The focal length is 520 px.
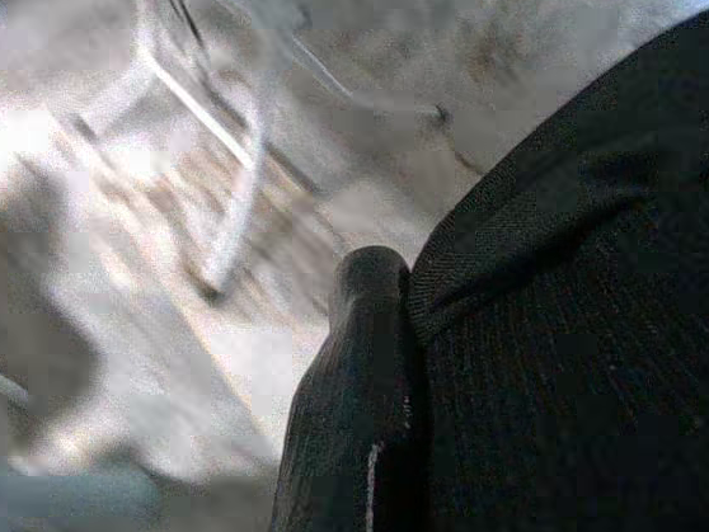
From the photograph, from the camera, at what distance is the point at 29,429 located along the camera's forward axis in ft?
2.754

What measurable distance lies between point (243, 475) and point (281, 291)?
0.287m

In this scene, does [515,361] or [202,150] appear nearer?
[515,361]

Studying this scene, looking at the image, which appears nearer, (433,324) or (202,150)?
(433,324)

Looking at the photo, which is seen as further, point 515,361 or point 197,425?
point 197,425

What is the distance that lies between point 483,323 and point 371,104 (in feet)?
3.351

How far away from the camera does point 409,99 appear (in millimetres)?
1045

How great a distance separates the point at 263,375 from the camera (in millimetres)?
822

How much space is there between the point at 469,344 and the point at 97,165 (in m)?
1.143

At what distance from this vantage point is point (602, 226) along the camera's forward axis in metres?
0.063

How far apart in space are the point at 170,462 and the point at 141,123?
688mm

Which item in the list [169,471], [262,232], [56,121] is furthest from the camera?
[56,121]

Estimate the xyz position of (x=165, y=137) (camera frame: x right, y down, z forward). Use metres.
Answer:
(-0.383, -0.262, 1.070)

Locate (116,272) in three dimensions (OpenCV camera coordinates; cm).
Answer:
(-41.8, 1.1, 93.6)

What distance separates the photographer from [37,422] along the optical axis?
2.762ft

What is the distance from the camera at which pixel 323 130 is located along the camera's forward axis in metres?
1.030

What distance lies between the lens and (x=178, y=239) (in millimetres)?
951

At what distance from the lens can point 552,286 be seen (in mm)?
63

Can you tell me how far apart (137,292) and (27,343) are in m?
0.194

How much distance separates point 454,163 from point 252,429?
1.893 ft

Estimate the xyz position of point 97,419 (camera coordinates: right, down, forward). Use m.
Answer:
(-0.398, 0.239, 0.830)

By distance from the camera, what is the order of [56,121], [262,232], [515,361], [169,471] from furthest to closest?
[56,121] > [262,232] > [169,471] > [515,361]

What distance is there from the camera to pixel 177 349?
2.815 ft
